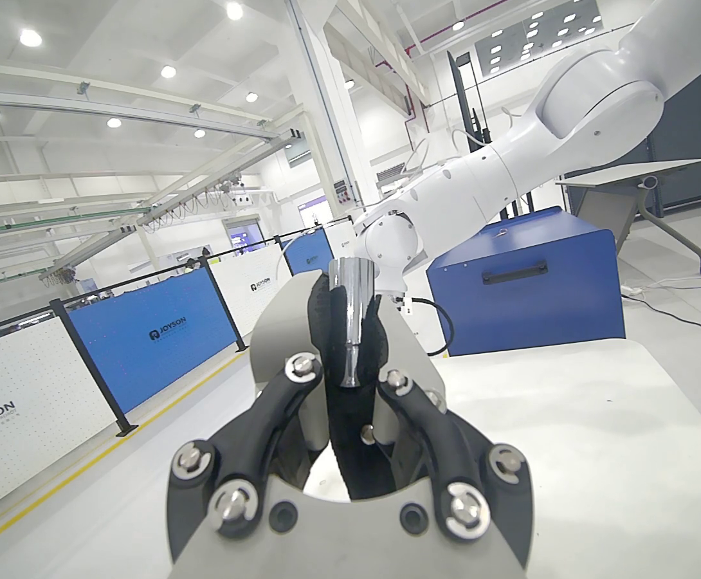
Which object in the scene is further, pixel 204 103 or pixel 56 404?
pixel 204 103

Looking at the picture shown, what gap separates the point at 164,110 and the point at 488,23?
6.531 metres

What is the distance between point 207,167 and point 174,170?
2.620 ft

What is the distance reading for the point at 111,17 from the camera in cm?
355.0

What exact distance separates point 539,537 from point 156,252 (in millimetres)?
6932

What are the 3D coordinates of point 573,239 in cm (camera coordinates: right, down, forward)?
(48.4, -10.8, 65.4)

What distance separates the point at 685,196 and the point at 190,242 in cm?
748.2

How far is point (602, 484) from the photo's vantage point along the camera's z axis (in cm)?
34.3

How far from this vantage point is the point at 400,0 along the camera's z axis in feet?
18.823

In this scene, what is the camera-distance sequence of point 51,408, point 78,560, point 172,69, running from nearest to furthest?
point 78,560 → point 51,408 → point 172,69

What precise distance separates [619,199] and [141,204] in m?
7.132

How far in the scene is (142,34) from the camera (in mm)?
4063

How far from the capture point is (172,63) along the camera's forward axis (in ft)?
14.850

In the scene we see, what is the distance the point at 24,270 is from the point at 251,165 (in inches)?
165.28

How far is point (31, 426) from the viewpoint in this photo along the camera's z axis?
1935 mm

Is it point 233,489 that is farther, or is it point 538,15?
point 538,15

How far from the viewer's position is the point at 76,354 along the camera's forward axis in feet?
7.419

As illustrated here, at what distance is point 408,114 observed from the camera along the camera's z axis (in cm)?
802.3

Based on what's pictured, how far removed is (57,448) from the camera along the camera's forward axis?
6.708 ft

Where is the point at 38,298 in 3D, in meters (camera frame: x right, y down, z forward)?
(-4.760, 0.130, 4.410)

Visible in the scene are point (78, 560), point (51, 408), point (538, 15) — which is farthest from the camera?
point (538, 15)

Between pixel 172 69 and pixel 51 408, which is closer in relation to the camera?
pixel 51 408

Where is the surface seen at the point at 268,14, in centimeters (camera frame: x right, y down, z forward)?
(-127.6, -428.5, 471.7)
